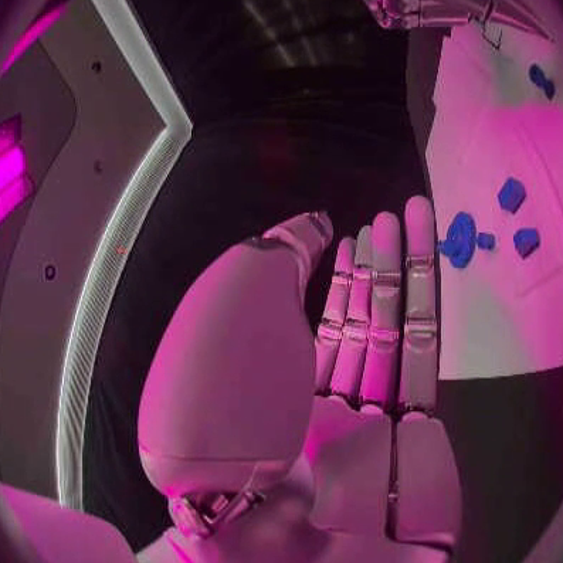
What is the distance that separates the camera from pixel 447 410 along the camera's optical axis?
7.54 inches

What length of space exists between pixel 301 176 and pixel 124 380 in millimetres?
1286

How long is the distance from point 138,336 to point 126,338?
0.123 m

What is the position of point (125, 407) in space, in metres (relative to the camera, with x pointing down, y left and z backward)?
(0.557, 0.870, -0.793)

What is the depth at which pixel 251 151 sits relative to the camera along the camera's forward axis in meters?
0.988

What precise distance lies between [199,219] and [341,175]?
0.726 metres

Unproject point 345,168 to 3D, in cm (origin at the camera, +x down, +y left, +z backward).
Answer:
(-39.5, -27.3, -76.3)

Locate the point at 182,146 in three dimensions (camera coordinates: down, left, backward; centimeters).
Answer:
(-87.0, 80.8, -132.4)

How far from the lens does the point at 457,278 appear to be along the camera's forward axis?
0.653 feet

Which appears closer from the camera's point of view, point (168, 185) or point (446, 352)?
point (446, 352)

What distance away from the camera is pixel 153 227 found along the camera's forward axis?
111.1 centimetres

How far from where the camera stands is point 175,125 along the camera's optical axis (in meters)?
1.198

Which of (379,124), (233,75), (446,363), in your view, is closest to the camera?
(446,363)

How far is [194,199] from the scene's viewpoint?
40.63 inches

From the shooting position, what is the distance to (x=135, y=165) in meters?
1.077

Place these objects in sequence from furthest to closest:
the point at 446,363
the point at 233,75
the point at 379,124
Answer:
the point at 233,75 → the point at 379,124 → the point at 446,363

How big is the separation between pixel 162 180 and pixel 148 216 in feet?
0.835

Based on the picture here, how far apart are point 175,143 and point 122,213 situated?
0.599m

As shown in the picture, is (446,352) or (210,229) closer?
(446,352)

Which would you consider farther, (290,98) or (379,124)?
(290,98)

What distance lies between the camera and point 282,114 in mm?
1012

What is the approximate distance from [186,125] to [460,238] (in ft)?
5.636

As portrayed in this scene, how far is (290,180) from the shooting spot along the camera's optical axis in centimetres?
83.5
